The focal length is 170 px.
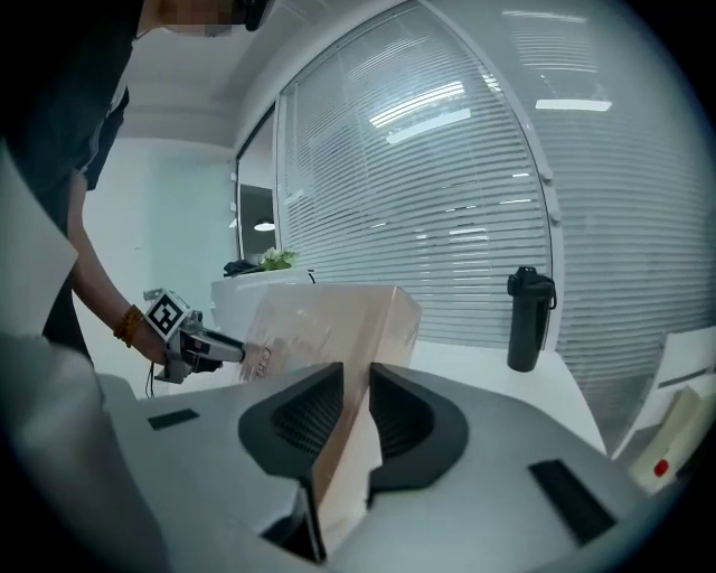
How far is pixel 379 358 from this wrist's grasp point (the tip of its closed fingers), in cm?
2.4

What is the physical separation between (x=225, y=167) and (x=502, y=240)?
7.334 ft

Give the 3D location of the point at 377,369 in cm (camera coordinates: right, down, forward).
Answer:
(1.2, 5.5, 10.0)

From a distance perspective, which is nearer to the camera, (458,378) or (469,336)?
(458,378)

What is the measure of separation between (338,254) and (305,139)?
66.3 centimetres

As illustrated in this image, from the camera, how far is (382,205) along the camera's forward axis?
1.720 feet

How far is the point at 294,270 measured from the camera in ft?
1.73

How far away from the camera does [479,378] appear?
0.911 feet

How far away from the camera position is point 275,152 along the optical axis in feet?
2.72

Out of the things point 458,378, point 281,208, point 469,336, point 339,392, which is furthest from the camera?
point 281,208

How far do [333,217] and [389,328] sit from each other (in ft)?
2.04

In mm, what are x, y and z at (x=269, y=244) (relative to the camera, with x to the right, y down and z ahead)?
(-965, -417, 1659)

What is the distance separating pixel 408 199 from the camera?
1.540ft

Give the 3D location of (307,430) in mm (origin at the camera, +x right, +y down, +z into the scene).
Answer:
(-28, 79, 71)

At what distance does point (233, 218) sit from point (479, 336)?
6.587 feet

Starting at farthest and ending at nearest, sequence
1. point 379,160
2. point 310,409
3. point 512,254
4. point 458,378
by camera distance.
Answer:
1. point 379,160
2. point 512,254
3. point 458,378
4. point 310,409

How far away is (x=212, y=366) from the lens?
0.23 m

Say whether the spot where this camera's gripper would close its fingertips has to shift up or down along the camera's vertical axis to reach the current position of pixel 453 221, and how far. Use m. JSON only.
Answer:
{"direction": "up", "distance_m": 0.222}

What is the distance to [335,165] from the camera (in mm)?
613

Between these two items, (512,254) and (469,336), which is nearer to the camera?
(512,254)

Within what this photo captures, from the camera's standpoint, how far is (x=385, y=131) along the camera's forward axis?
1.524 ft

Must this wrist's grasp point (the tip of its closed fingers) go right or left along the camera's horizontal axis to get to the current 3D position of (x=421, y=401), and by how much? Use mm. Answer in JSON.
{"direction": "right", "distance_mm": 34}

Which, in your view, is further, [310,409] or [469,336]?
[469,336]

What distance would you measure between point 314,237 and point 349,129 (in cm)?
48.8

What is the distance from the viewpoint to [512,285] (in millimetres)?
259

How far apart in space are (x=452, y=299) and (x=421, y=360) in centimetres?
19.0

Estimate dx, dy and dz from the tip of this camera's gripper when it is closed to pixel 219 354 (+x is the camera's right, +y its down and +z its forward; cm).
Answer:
(-22.6, 6.5, 11.7)
